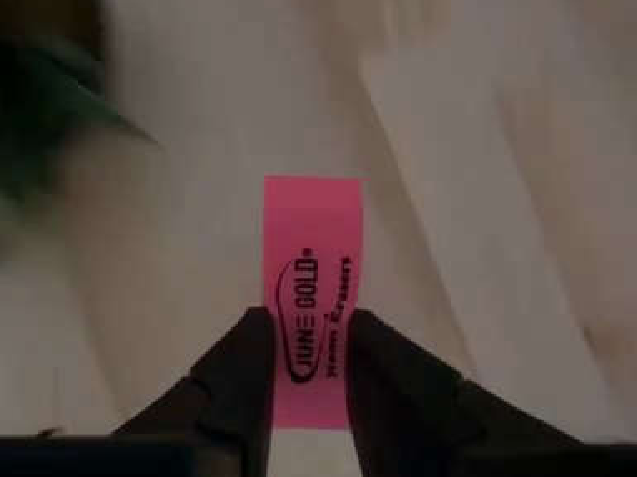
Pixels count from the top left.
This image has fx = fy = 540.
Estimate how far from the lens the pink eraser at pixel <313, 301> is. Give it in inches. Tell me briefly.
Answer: The distance between the lens and the pink eraser at pixel <313, 301> is 4.1 inches.
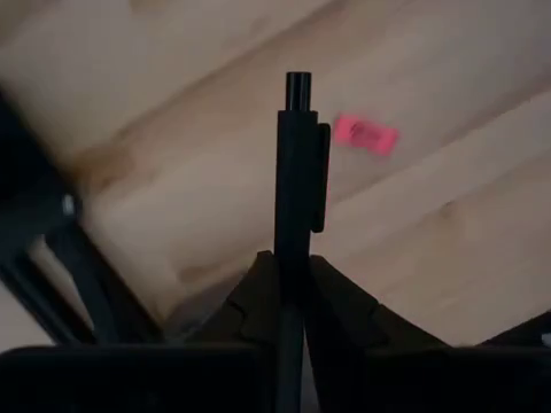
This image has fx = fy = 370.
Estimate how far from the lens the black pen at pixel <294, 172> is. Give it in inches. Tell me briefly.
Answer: The distance between the lens and the black pen at pixel <294, 172> is 3.6 inches.
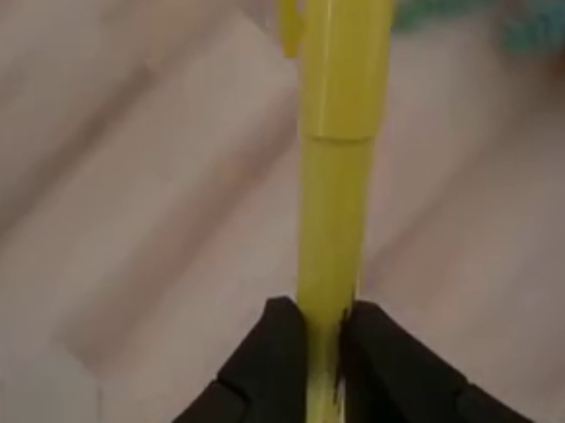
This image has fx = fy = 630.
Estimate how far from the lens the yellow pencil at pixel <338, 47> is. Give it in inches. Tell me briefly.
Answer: The distance between the lens and the yellow pencil at pixel <338, 47> is 3.2 inches.
